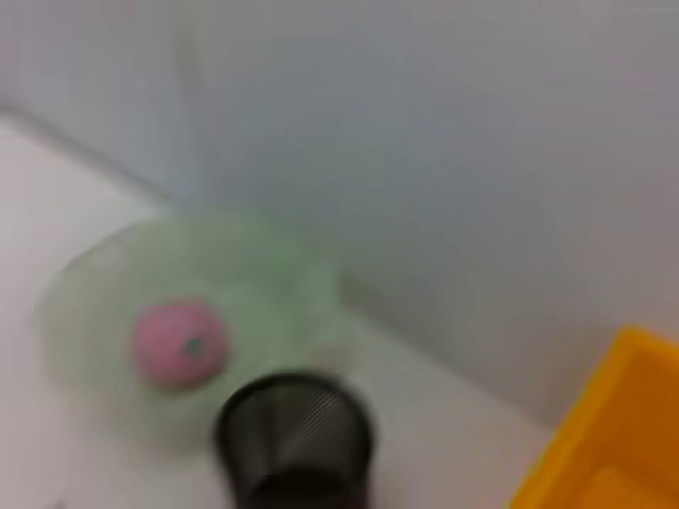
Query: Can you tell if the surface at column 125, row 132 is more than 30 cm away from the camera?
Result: Yes
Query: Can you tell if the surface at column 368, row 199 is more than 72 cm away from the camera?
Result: No
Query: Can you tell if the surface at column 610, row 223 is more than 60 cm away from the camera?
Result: No
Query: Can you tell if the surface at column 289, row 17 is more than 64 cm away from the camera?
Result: No
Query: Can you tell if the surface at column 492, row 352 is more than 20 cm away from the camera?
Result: Yes
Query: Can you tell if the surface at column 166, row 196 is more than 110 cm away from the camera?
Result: No
